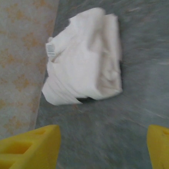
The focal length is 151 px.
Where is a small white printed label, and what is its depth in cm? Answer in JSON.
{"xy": [50, 47], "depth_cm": 31.8}
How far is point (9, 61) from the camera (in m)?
0.466
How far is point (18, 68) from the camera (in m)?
0.486
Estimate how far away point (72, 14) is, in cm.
41.2
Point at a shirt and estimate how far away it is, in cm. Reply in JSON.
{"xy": [86, 69], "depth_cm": 24.9}
